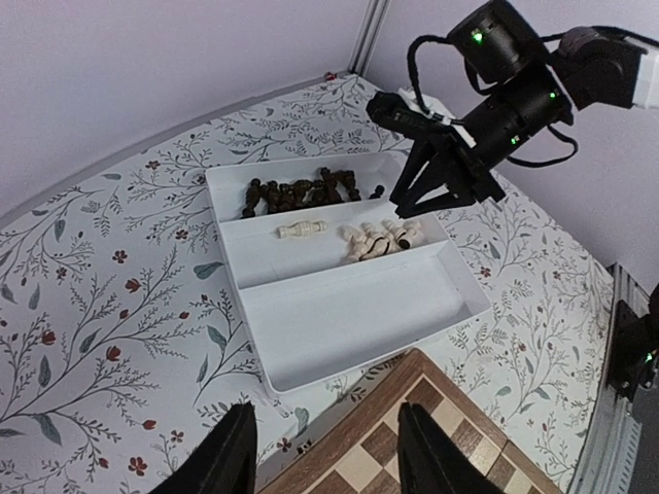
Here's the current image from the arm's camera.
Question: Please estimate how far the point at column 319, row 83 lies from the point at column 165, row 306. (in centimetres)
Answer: The distance is about 51.9cm.

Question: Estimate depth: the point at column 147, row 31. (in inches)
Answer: It's about 13.6in away.

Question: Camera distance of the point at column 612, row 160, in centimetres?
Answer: The point at column 612, row 160 sits about 49.0cm away.

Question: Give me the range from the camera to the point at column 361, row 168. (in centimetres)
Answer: Around 49.5cm.

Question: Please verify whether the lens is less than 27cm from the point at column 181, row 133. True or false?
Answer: False

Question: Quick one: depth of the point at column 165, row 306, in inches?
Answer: About 12.4in from the camera.

